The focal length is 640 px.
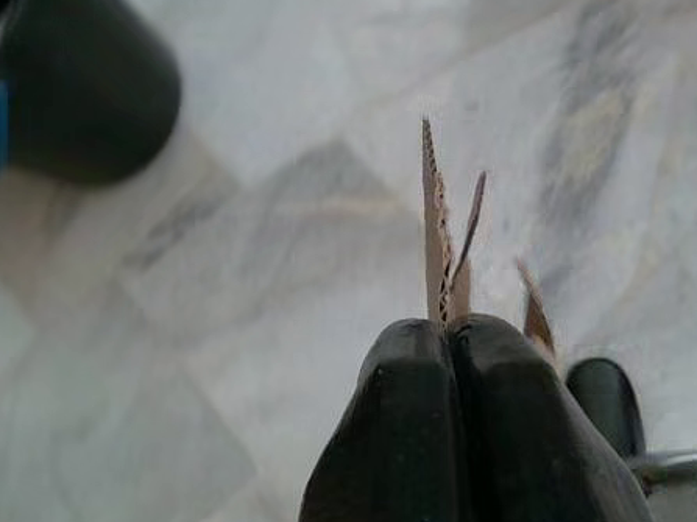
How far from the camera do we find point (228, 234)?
2.578 feet

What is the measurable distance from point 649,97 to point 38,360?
812 millimetres

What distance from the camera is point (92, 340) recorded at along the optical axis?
0.843 m

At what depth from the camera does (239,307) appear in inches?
30.02

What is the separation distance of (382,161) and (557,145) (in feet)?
0.629

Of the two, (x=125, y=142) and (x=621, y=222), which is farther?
(x=125, y=142)

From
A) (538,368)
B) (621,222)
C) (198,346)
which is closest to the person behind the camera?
(538,368)

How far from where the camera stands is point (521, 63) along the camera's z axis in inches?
27.13

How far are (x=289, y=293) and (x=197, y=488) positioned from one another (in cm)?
25.4

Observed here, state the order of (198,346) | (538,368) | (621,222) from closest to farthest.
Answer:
(538,368) → (621,222) → (198,346)

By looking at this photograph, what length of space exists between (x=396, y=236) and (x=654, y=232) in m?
0.266

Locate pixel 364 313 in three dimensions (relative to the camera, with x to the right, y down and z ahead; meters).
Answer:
(0.019, 0.058, 0.703)

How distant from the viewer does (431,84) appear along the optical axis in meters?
0.719

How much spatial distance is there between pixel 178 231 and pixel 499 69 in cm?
43.4

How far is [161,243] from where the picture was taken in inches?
32.49

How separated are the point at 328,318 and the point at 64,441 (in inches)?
15.83

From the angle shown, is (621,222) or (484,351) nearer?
(484,351)

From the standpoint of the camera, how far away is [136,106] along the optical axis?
79.0cm

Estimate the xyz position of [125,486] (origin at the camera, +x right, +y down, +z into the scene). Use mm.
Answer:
(-274, 279, 793)

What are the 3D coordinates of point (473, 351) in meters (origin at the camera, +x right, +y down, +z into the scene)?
(0.016, 0.011, 0.078)

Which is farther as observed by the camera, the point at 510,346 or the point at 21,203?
the point at 21,203

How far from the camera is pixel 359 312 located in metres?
0.704

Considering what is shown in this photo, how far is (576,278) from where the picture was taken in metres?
0.630
